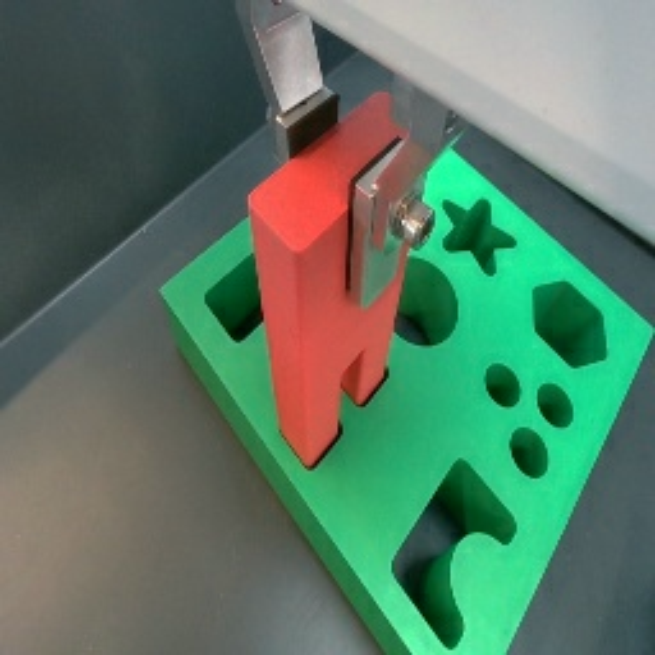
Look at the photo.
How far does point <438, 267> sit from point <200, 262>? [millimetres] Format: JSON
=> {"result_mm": 155}
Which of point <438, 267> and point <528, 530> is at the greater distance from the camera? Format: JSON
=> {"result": "point <438, 267>"}
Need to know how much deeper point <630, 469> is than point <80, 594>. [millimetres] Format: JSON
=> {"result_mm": 61}
